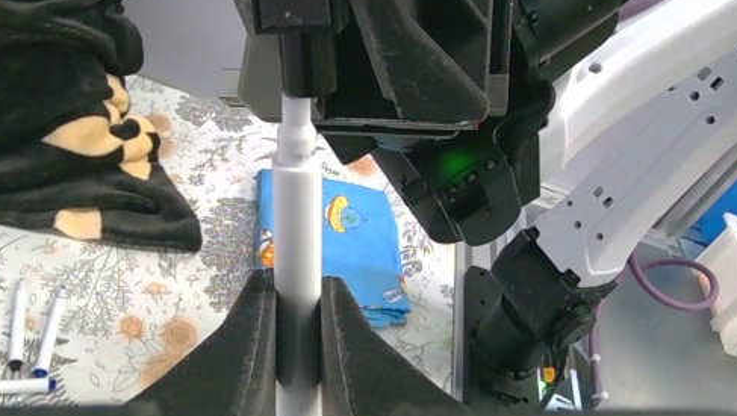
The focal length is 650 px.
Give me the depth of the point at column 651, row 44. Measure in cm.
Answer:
Maybe 33.0 centimeters.
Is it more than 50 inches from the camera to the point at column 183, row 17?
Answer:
No.
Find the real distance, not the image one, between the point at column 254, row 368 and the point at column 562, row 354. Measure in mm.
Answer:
I get 511 millimeters.
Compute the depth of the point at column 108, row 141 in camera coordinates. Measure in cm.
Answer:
Maybe 60.2 centimeters.
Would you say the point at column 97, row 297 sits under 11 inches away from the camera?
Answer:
No.
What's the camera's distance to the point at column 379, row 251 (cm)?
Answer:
The point at column 379, row 251 sits about 66.0 centimeters away.
